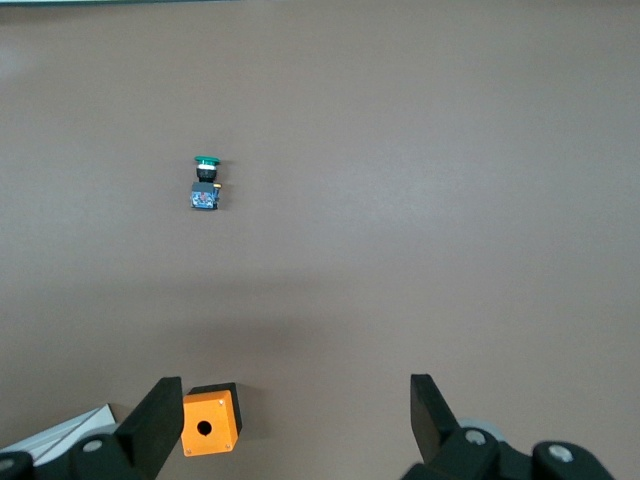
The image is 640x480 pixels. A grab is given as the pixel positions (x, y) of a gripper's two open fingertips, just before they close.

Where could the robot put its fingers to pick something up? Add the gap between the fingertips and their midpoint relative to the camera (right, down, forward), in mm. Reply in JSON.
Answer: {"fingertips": [[189, 420], [241, 414]], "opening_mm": 82, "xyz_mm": [-163, 268, 587]}

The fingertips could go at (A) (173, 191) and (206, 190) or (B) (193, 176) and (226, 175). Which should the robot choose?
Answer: B

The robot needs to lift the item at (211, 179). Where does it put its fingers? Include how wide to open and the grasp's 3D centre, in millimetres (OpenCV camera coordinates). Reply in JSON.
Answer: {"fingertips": [[192, 182], [227, 186]], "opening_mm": 56, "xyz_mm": [-174, -89, 600]}

